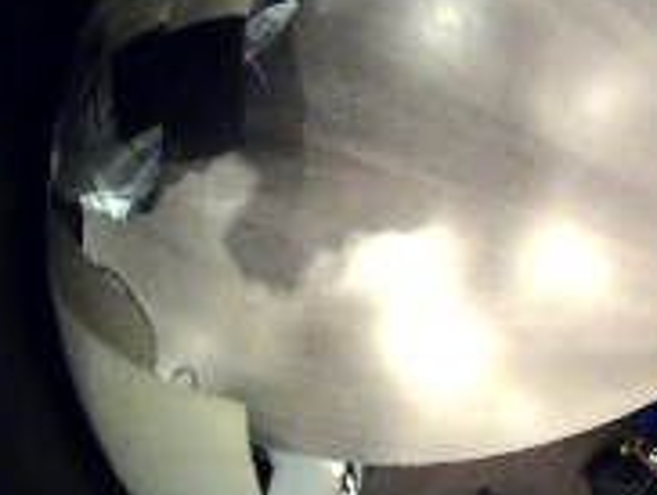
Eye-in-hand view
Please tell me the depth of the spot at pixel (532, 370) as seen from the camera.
21 centimetres
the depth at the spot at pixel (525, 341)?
20 centimetres
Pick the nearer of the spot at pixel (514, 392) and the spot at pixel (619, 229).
the spot at pixel (619, 229)
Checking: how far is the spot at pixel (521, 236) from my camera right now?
18 centimetres
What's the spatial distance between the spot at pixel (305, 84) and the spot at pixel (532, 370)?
32 centimetres
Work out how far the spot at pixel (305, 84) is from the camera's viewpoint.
21 centimetres
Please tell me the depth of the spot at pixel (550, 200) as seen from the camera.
17 centimetres
